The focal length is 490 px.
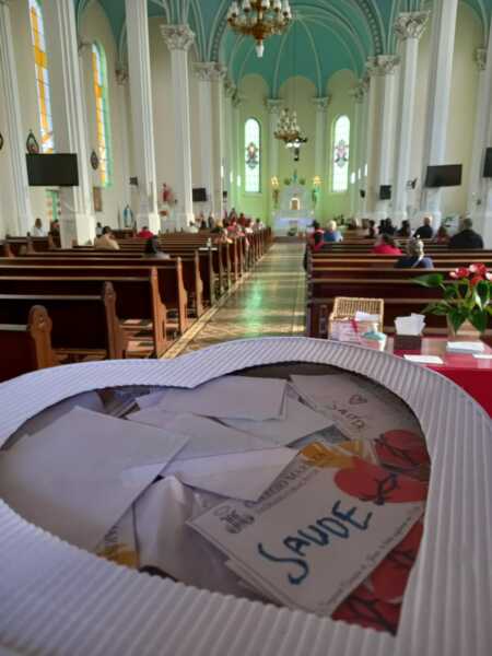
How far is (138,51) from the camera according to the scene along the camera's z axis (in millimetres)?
11273

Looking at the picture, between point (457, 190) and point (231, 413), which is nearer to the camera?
point (231, 413)

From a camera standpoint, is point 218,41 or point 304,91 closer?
point 218,41

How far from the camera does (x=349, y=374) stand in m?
1.11

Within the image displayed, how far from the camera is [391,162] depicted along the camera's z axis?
17312 millimetres

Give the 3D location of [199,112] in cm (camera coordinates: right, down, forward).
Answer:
(-174, -809, 1819)

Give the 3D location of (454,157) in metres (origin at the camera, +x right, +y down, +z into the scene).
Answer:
(7.86, -6.42, 18.31)

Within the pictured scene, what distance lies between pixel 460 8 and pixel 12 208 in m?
16.7

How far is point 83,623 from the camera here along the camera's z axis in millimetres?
432

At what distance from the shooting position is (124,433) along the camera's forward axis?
0.83 m

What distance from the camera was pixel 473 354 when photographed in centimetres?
276

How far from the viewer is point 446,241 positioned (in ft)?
30.9

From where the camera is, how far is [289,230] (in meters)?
26.7

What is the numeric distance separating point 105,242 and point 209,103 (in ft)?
39.8

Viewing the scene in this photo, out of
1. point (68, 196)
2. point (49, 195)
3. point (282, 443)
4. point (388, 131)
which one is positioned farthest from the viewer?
point (388, 131)

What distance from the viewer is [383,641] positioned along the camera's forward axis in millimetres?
426

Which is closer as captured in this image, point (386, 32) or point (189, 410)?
point (189, 410)

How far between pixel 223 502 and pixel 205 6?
65.7 feet

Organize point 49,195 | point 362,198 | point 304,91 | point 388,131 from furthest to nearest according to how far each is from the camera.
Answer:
point 304,91
point 362,198
point 388,131
point 49,195

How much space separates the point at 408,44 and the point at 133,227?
10400mm

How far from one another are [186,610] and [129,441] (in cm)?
39

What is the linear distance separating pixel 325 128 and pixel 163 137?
1019 centimetres

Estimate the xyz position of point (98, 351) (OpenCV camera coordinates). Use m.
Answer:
(-1.36, 0.22, 4.48)
